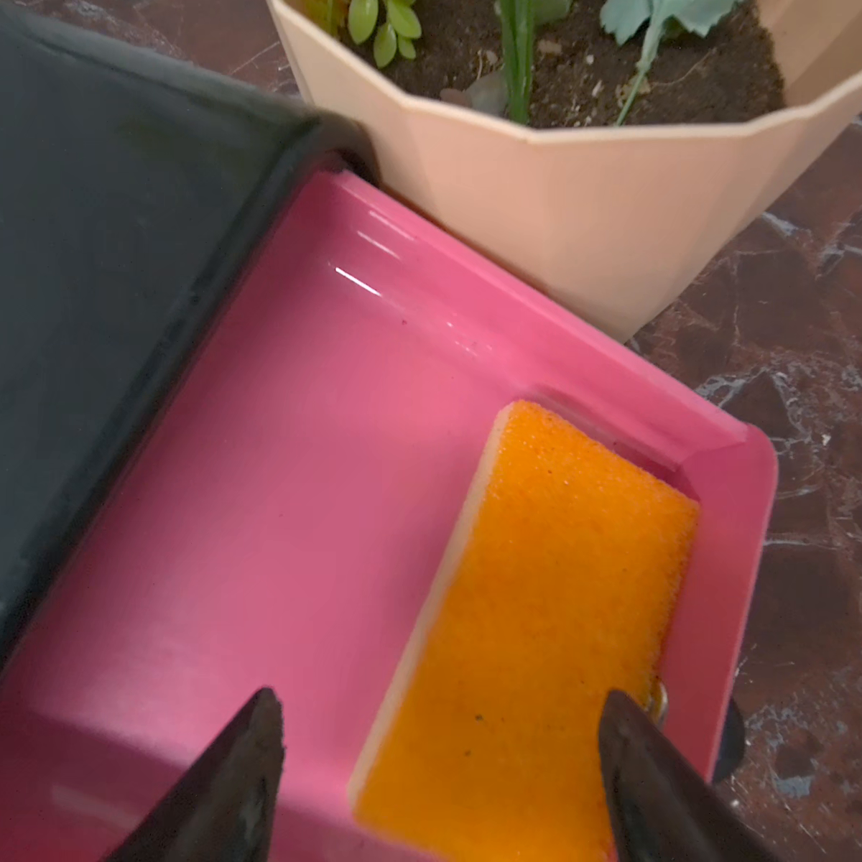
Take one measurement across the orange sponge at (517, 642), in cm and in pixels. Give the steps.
Actual size ≈ 7.1 cm
Edge pixels: (423, 605), (648, 695)
Size in pixels = √((648 − 423)² + (695 − 605)²) = 242 px
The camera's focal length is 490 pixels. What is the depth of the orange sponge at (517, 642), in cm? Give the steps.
Distance = focal length × actual size ÷ size in pixels = 490 × 7.1 ÷ 242 = 14.4 cm
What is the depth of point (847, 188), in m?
0.321
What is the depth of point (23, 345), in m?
0.095
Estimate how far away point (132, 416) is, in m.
0.092
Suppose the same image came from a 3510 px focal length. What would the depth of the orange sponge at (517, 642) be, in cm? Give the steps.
Distance = focal length × actual size ÷ size in pixels = 3510 × 7.1 ÷ 242 = 103.0 cm
